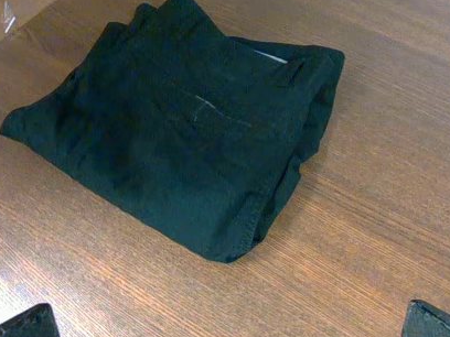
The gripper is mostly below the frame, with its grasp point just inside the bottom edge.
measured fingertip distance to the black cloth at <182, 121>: 310 mm
